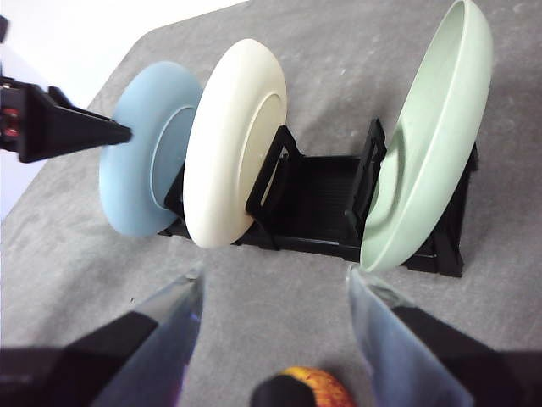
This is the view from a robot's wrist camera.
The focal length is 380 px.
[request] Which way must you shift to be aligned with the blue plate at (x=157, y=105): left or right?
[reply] left
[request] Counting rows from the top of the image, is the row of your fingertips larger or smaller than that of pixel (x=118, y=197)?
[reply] larger
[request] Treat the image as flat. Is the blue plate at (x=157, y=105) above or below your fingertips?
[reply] above
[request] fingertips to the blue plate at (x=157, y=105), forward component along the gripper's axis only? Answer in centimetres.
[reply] 27.9 centimetres
